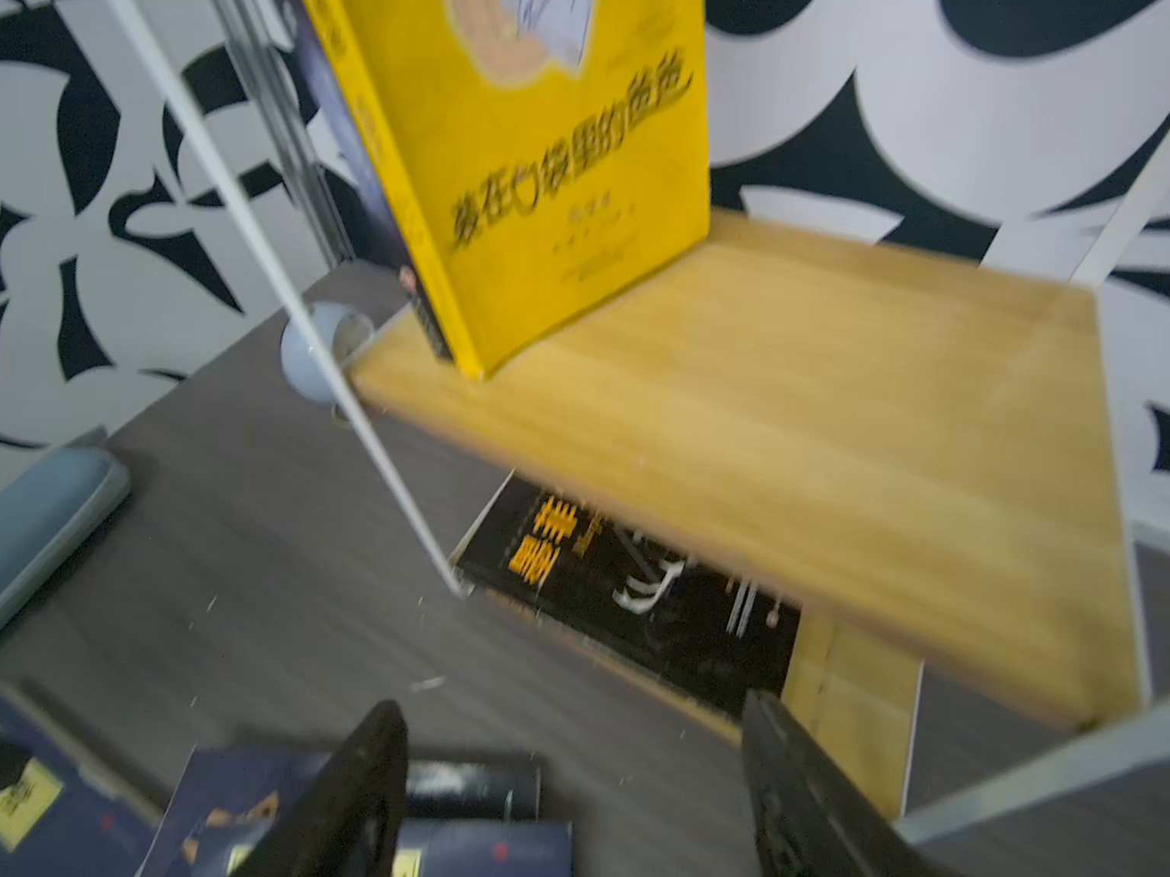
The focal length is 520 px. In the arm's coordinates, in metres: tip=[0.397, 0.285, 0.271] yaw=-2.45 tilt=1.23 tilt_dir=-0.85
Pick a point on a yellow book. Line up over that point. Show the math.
Yellow book: at (517, 70)
Spot straight below the gripper: (593, 785)
Error right in the image ≈ -0.015 m
Error up in the image ≈ 0.177 m
Image right, in the arm's axes = (cos(yaw), sin(yaw)) = (cos(-2.45), sin(-2.45)) = (-0.770, -0.638)
Image up, in the arm's axes = (-sin(yaw), cos(yaw)) = (0.638, -0.770)
Move = error right * image right + error up * image up = -0.015 * (-0.770, -0.638) + 0.177 * (0.638, -0.770) = (0.124, -0.127) m
New position = tip + move = (0.397, 0.285) + (0.124, -0.127) = (0.521, 0.158) m
Length of the move = sqrt(0.124^2 + (-0.127)^2) = 0.177 m
Already lined up (within 0.02 m)? 0.177 >= 0.02, so no
